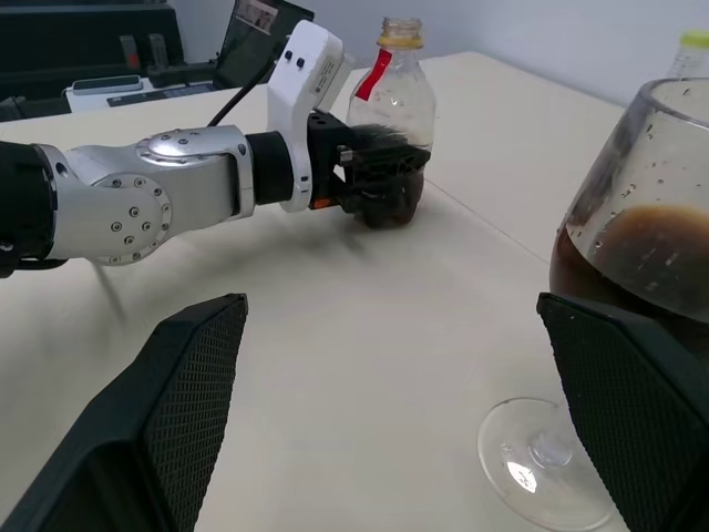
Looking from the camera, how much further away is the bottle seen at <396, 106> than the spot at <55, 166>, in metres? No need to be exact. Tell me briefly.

Close to 0.10 metres.

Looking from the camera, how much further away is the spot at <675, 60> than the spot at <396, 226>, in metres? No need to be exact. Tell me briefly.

Close to 0.12 metres.

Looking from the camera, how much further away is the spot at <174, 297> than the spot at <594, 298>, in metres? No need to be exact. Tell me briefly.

Close to 0.17 metres.

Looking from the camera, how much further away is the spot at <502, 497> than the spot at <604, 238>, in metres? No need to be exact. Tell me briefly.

Close to 0.08 metres.

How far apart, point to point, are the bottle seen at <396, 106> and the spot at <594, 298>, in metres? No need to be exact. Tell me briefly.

About 0.23 metres, straight-line.

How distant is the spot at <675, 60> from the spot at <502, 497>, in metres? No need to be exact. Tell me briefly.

Looks like 0.54 metres.

